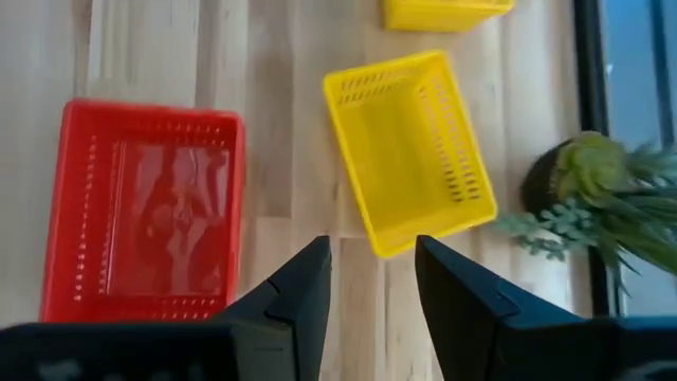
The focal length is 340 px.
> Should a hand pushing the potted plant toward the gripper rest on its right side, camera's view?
yes
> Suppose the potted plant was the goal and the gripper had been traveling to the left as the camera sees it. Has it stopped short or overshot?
overshot
